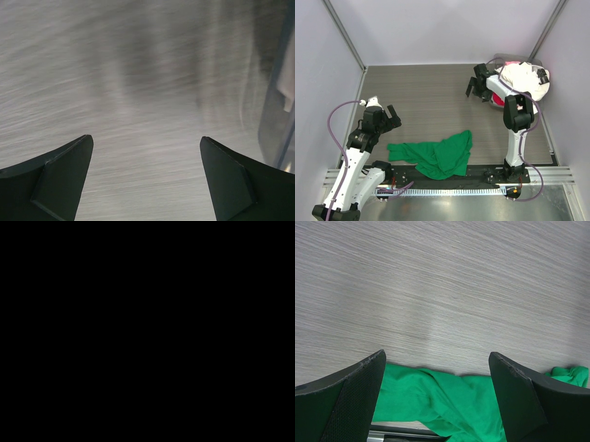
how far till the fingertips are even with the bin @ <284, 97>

About 3.3 cm.

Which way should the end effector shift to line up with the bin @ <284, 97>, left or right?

Right.

